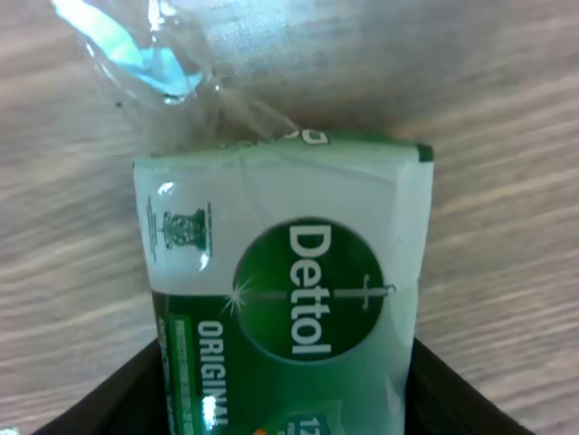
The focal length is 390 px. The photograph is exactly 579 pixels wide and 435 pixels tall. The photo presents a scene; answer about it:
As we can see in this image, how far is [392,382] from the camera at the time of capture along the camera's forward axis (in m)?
0.074

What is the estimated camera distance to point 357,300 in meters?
0.070

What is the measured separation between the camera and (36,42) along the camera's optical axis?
0.090 metres

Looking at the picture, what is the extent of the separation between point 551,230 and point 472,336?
0.039 m

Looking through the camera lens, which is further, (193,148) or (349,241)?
(193,148)

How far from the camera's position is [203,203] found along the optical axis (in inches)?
2.63

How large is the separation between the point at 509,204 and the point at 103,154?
0.109 m

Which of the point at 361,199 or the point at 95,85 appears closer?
the point at 361,199

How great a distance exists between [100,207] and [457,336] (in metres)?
0.110

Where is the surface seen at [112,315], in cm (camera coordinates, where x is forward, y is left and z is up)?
(11.2, 5.1, -2.8)

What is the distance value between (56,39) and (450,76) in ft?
0.313

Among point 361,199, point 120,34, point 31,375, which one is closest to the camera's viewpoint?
point 361,199

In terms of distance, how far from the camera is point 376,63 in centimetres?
9.6

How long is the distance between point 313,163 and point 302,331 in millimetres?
30

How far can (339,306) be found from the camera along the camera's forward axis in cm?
7.0

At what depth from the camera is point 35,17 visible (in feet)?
0.292

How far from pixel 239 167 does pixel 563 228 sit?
0.320 feet

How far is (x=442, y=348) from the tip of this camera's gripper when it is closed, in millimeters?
55

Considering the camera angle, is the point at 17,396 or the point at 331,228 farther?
the point at 17,396

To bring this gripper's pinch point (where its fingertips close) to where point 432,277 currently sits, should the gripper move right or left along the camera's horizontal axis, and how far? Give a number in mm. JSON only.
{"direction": "right", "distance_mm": 43}

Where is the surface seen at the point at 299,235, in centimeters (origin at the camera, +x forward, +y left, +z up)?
(6.8, -0.2, -0.3)

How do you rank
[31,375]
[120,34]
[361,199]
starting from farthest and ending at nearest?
[31,375] > [120,34] > [361,199]

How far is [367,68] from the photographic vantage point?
9.6 centimetres

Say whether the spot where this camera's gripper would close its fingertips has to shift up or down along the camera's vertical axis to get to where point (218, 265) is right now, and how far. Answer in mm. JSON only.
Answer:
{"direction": "up", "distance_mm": 26}

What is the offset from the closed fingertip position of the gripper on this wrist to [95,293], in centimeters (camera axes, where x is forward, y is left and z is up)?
(1.5, 5.3, 1.3)

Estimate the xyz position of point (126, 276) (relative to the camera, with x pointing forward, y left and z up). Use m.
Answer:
(0.109, 0.046, -0.016)

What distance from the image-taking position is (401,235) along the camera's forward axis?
6.9 cm
